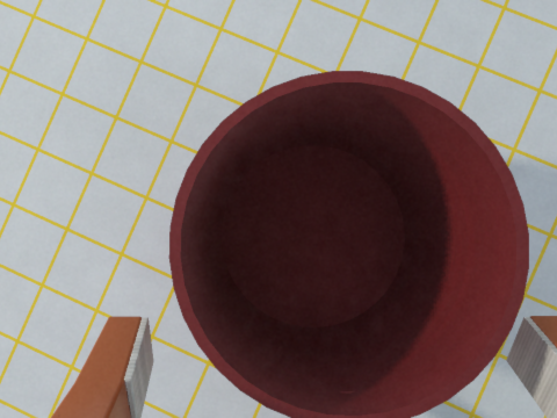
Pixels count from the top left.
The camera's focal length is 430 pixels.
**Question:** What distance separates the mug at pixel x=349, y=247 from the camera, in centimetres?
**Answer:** Approximately 19.8 centimetres.

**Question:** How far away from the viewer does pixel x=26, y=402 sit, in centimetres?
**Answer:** Estimated at 19.8 centimetres.

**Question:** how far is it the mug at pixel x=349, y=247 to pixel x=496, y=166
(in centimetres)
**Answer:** Straight line: 9.5 centimetres.

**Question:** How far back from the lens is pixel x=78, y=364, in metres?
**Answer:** Around 0.199 metres.

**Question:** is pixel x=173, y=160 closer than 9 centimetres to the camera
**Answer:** no

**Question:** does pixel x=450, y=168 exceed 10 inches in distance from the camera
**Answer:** no

